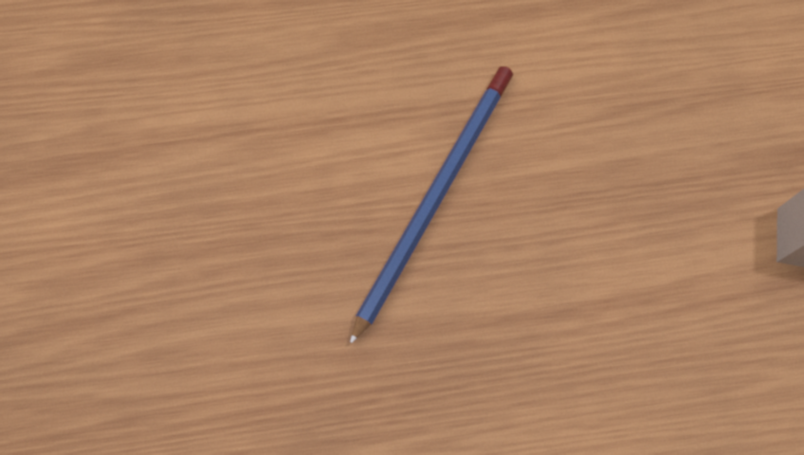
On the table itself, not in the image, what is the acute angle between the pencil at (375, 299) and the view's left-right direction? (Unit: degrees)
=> 61
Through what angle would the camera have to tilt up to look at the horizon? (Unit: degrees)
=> 69
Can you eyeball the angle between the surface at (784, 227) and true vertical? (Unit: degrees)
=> 0
